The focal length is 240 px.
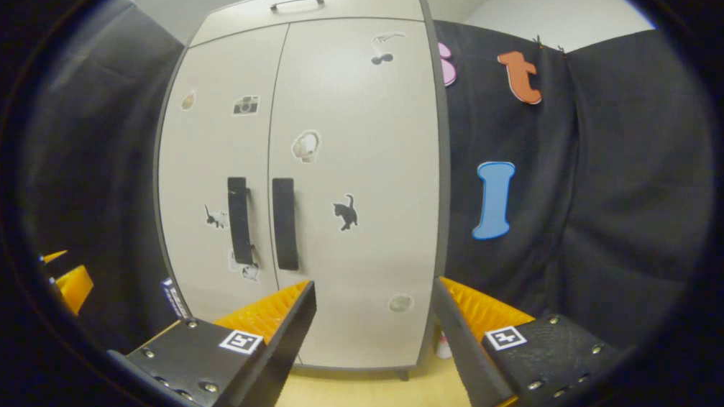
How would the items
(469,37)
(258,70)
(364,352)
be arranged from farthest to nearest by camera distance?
(469,37)
(364,352)
(258,70)

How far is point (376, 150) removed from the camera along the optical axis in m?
0.321

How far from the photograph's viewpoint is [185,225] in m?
0.338

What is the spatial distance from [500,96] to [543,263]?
806mm

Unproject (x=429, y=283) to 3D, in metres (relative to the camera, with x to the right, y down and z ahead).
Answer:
(0.109, 0.151, 0.349)

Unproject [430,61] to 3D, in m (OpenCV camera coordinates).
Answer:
(0.110, -0.261, 0.298)

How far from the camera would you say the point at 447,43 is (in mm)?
620

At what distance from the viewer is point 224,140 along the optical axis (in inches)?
12.48

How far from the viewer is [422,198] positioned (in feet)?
1.078

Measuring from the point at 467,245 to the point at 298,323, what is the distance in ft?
2.517

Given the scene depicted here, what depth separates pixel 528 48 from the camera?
1.862 ft

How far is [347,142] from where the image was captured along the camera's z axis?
1.050 feet

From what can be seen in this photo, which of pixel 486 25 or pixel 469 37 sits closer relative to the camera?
pixel 469 37

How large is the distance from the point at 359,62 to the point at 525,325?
39.8 cm

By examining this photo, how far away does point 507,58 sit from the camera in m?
0.591

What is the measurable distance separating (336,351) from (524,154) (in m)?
0.876

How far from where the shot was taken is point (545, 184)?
0.660 metres

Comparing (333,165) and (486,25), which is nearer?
(333,165)

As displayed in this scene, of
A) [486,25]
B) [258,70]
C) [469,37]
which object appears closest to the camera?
[258,70]

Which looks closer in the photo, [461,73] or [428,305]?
[428,305]

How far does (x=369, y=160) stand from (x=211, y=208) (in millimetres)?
280

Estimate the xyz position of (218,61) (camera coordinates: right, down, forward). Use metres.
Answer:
(-0.282, -0.297, 0.295)

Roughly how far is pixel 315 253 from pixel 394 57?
0.377m
